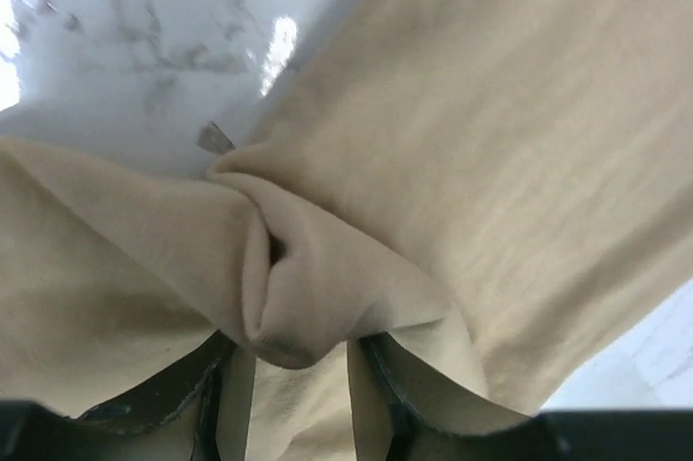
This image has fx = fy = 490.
Is the tan cloth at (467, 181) found on the right side of the jaws from the camera's view?
=> yes
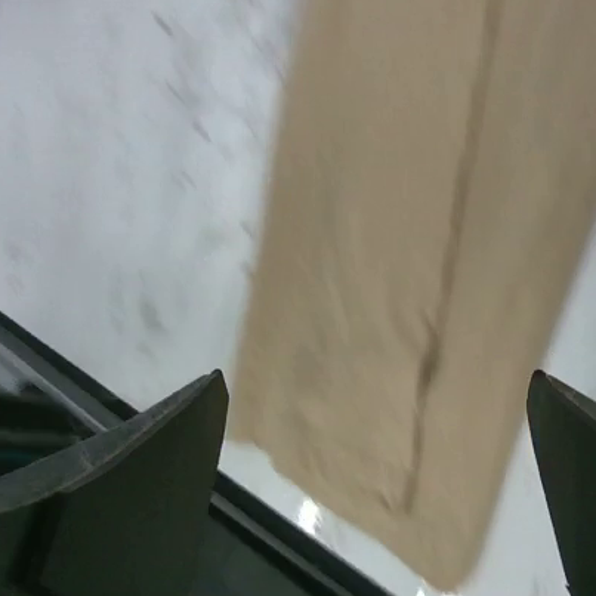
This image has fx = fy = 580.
Is the tan cloth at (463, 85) found on the right side of the jaws from the camera's view?
=> yes
